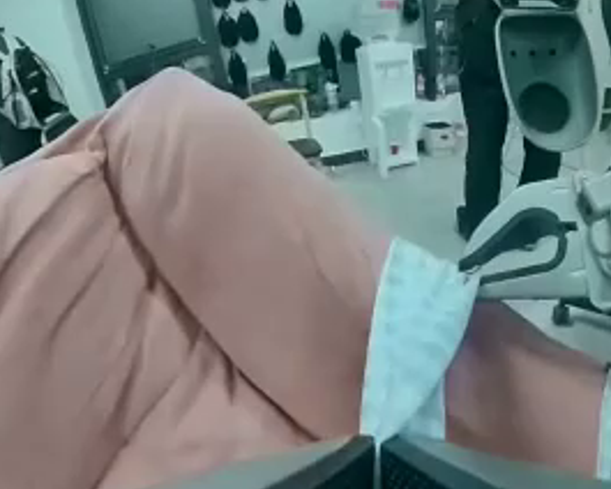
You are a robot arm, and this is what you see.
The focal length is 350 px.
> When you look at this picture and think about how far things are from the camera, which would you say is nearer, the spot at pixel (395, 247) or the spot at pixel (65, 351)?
spot at pixel (65, 351)
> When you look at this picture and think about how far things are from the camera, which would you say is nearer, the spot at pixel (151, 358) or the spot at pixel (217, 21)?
spot at pixel (151, 358)
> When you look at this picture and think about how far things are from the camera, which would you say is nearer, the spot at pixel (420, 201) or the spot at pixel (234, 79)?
spot at pixel (420, 201)
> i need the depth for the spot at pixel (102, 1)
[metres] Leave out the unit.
2.14
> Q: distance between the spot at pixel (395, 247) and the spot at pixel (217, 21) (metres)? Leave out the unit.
2.74
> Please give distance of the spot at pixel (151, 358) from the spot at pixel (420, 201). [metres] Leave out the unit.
1.82
